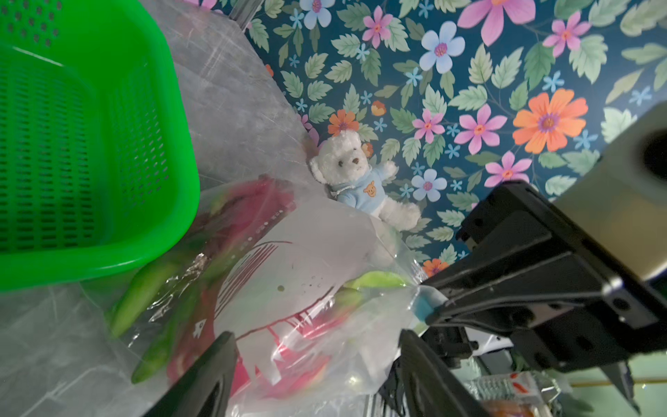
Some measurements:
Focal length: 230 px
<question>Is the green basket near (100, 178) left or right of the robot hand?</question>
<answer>I'd say left.</answer>
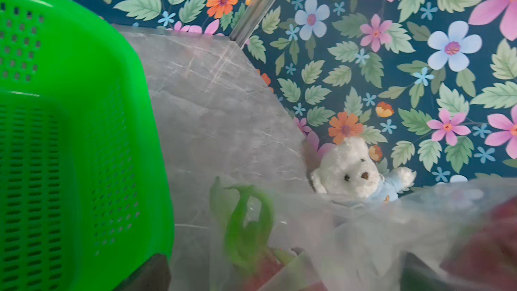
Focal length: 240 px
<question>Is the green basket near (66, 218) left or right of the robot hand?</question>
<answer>I'd say left.</answer>
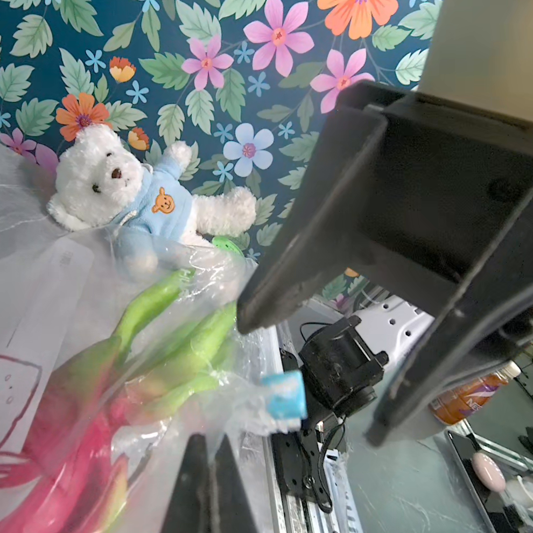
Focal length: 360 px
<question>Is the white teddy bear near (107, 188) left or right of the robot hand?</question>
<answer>I'd say left.</answer>
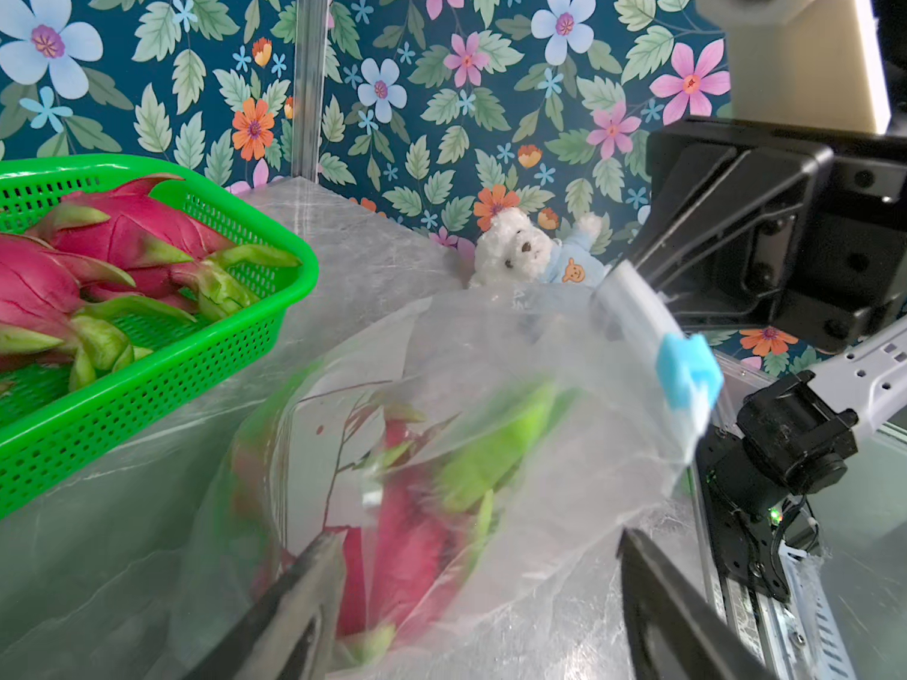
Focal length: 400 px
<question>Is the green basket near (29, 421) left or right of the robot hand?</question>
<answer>I'd say left.</answer>
